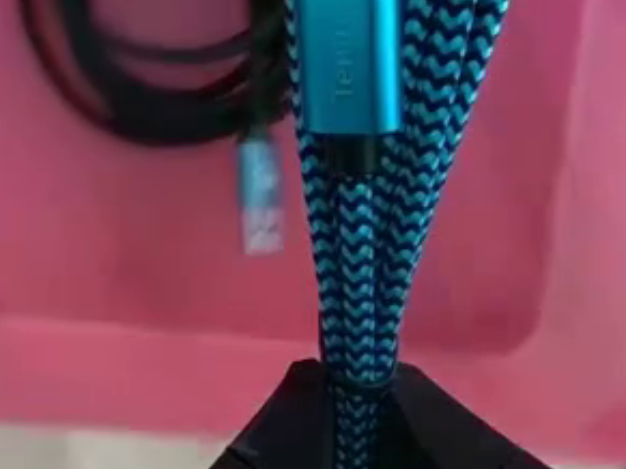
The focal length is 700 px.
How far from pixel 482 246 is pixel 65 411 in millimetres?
147

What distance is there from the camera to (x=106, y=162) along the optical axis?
218 mm

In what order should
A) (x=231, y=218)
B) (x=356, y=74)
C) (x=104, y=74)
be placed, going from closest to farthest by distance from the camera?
(x=356, y=74)
(x=104, y=74)
(x=231, y=218)

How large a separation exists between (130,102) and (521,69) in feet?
0.402

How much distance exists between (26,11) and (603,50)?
180 millimetres

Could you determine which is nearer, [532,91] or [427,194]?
[427,194]

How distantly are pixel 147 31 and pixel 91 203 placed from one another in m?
0.055

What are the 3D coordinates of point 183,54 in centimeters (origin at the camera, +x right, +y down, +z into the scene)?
(-3.9, -5.4, 21.6)

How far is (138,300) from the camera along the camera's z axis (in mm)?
222

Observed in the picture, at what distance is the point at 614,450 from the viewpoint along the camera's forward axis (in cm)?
24.0

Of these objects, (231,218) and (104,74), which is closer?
(104,74)

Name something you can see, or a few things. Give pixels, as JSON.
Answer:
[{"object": "black cable", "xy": [140, 26]}, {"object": "blue cable", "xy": [345, 134]}]

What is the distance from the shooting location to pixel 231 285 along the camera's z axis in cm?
22.5

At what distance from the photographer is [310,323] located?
22.8 cm

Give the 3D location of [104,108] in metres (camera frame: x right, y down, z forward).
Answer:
(-0.063, -0.038, 0.212)

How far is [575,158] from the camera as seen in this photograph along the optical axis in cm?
23.1

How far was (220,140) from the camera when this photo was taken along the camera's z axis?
0.219m

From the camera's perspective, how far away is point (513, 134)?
22.9cm
